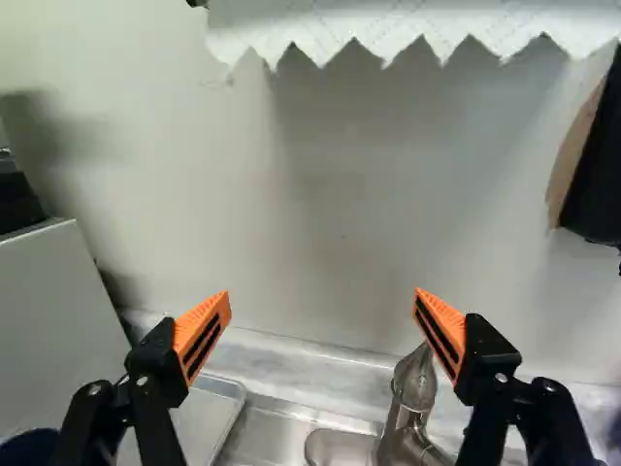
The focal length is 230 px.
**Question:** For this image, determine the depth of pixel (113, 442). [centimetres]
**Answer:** 9.9 cm.

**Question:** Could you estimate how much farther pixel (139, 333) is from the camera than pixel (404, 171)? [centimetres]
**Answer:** 19.1 cm.

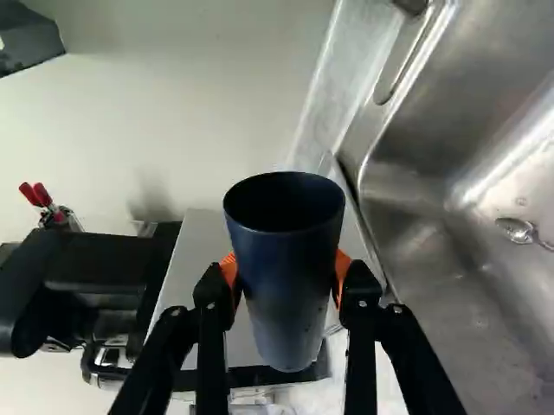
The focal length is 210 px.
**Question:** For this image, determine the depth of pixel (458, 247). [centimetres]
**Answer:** 32.7 cm.

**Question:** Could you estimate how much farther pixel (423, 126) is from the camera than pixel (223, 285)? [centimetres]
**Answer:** 18.2 cm.

